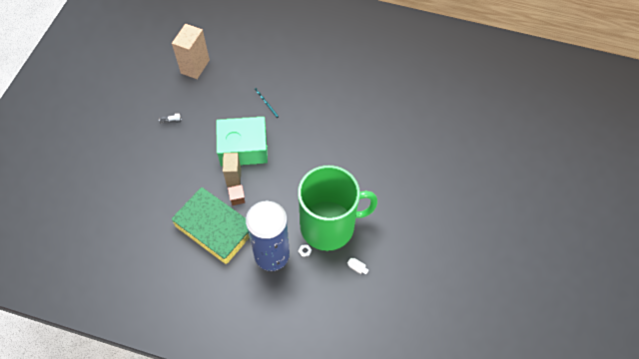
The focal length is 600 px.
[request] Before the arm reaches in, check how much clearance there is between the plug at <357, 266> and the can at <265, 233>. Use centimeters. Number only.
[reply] 9
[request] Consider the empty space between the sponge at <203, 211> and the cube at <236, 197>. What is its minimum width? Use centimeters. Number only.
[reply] 1
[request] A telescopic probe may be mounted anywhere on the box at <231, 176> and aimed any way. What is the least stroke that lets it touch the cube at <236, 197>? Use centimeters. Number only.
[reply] 1
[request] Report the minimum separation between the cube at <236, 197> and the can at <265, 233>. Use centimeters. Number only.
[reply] 7
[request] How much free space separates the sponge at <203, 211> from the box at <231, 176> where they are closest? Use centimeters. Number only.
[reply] 3
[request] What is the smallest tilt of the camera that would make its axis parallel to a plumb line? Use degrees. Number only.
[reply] 28
